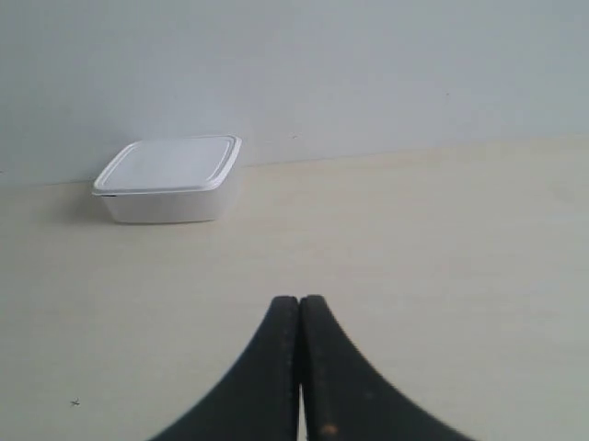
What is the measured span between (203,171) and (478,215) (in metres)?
0.34

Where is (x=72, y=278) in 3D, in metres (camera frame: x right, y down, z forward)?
(-0.274, 0.094, 0.567)

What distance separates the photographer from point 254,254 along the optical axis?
54.7cm

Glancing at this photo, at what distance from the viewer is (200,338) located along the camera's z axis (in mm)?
460

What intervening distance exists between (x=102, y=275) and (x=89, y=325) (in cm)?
8.0

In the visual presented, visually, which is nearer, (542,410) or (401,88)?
(542,410)

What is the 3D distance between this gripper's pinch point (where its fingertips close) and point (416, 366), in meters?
0.32

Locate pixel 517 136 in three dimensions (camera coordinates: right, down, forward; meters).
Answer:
(0.314, -0.093, 0.640)

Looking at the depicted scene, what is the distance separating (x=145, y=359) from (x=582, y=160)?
0.57m

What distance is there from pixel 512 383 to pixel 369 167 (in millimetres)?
353

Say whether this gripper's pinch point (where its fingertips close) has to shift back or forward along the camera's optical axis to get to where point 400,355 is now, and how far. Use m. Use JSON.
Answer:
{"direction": "forward", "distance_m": 0.287}

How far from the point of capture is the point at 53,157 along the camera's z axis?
742 mm

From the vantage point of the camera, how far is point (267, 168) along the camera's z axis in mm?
700

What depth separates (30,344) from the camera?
1.613 ft

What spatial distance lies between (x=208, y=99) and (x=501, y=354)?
1.577ft

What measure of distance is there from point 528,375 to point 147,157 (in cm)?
53.0

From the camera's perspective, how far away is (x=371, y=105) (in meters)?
0.63

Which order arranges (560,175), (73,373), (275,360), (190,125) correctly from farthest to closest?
(190,125)
(560,175)
(73,373)
(275,360)

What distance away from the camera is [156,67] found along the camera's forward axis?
62.4cm

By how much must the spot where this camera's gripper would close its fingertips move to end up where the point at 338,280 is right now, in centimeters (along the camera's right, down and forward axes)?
(4.7, 5.0, 37.0)

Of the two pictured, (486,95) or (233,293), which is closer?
(233,293)

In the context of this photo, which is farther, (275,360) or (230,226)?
(230,226)

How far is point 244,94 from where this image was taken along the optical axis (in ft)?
2.09

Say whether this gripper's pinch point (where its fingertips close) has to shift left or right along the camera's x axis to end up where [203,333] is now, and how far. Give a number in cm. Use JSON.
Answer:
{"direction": "left", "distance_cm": 9.3}

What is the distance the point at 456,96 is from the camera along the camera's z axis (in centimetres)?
61.0

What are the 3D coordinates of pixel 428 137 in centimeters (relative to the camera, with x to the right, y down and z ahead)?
(19.4, -9.5, 65.3)

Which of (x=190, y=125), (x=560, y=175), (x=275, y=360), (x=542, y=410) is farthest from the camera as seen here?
(x=190, y=125)
